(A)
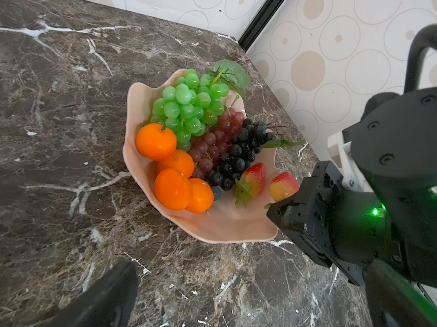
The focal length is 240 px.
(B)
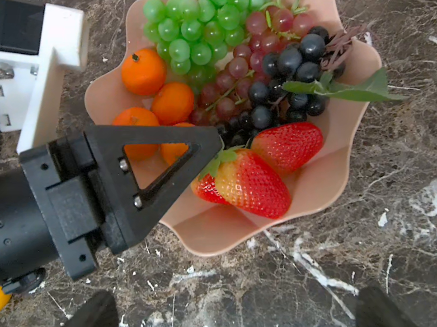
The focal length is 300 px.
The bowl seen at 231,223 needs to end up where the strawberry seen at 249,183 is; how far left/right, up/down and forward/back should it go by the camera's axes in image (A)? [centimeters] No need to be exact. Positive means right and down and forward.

(2, -4, 3)

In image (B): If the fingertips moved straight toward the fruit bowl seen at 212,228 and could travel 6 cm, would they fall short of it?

Yes.

